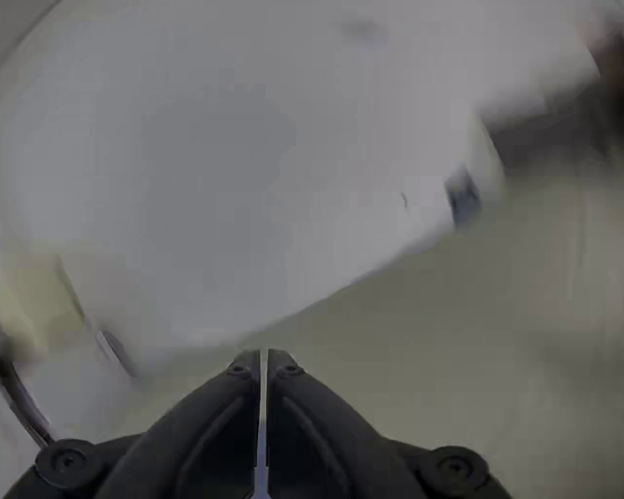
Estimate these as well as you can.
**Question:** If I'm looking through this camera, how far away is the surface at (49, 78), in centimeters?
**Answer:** 90.9 centimeters.

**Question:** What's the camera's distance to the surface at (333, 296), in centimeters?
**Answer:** 114.8 centimeters.

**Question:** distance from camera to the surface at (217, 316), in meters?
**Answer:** 1.213 meters.

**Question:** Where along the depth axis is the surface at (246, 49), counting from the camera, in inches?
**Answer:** 40.8 inches.

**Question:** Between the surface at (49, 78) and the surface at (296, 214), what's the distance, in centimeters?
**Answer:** 179.3 centimeters.

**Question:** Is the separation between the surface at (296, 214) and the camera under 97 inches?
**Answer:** Yes.

